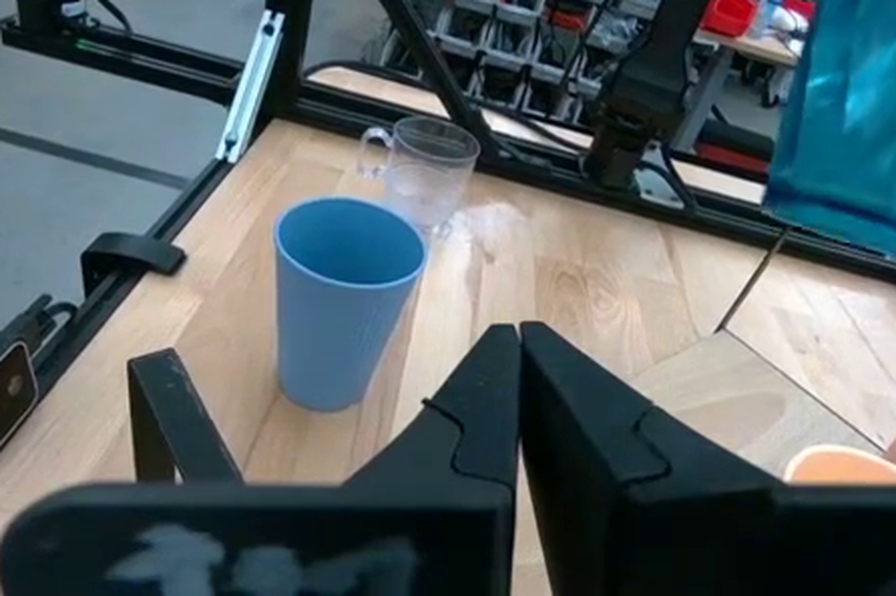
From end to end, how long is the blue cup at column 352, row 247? 11.8 centimetres
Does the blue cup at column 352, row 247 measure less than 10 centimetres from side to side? Yes
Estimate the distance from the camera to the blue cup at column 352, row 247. 38.6 centimetres
